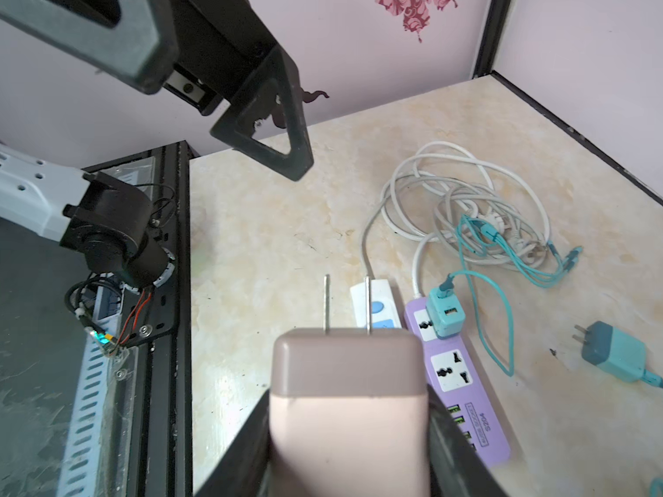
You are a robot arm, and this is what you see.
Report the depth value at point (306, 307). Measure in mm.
402
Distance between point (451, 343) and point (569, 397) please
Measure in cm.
13.3
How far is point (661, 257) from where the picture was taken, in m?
0.373
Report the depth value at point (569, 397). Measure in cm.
30.7
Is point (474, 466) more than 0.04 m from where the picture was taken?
Yep.
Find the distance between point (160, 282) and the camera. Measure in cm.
43.2
